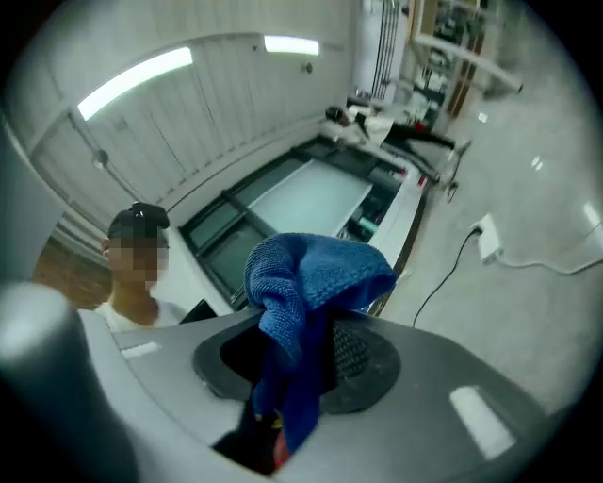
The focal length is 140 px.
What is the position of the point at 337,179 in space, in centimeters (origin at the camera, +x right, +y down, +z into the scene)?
(62.4, -95.8, 220.8)

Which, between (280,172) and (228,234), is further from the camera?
(280,172)

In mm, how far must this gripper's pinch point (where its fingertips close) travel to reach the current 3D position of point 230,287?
1619

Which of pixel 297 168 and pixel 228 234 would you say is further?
pixel 297 168

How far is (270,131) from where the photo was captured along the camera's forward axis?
2294 millimetres

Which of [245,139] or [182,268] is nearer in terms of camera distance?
[182,268]

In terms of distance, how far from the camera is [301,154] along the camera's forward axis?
253.3 centimetres

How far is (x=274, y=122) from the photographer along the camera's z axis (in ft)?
7.223

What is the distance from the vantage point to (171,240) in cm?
138.1

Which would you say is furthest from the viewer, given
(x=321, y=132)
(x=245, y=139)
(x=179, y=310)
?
(x=321, y=132)

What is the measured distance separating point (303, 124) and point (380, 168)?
1.838 m

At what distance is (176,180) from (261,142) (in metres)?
1.500

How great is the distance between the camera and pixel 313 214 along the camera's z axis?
1.905 meters

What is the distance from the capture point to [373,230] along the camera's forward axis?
1387 mm

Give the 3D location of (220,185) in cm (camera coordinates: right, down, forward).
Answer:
(-125.2, -82.5, 199.7)

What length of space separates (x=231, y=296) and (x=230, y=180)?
1.770 metres

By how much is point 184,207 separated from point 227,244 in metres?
0.928

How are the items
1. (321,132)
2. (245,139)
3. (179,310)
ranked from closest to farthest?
(179,310) → (245,139) → (321,132)

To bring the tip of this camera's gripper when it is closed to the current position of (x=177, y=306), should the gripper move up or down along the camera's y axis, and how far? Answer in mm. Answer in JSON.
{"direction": "down", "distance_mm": 618}

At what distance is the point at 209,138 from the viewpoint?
1.597 m

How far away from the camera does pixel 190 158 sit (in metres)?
1.568

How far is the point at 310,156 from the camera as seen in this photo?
2.443m

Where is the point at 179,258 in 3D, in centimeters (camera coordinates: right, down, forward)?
(-131.4, 21.9, 128.1)

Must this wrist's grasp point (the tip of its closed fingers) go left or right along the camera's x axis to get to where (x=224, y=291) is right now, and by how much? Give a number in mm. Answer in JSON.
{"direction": "left", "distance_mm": 783}

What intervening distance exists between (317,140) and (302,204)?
2.039 m

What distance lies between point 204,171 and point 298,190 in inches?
58.15

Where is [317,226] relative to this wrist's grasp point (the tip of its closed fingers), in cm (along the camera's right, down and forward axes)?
(24.0, -19.6, 170.9)
